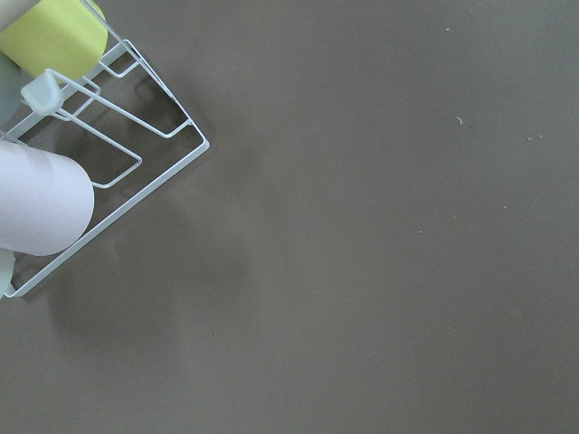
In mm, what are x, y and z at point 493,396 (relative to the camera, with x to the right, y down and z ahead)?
(164, 143, 338)

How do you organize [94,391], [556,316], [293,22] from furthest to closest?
[293,22]
[94,391]
[556,316]

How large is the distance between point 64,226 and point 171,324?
13.3 centimetres

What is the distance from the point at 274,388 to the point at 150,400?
109mm

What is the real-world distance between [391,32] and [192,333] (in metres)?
0.326

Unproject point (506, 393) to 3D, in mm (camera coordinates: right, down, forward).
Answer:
(174, 141, 338)

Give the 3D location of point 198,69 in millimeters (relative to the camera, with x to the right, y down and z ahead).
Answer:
(-87, -143, 401)

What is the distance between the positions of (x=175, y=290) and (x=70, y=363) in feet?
0.377

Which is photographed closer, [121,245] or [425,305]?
[425,305]

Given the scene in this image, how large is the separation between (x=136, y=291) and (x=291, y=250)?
5.71 inches

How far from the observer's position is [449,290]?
0.352 metres

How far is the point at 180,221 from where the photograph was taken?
1.256 ft

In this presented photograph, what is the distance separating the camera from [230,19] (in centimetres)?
40.4

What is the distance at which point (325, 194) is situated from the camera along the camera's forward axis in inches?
14.69

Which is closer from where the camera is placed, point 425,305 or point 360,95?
point 425,305

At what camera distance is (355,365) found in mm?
352

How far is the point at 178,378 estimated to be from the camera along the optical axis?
1.196 feet

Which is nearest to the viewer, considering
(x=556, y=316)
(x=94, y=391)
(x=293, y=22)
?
(x=556, y=316)

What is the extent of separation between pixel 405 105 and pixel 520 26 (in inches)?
4.94

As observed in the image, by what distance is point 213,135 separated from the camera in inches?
15.39

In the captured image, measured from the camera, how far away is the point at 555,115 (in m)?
0.363

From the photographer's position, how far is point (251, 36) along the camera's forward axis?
0.400 metres

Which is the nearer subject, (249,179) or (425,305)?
(425,305)
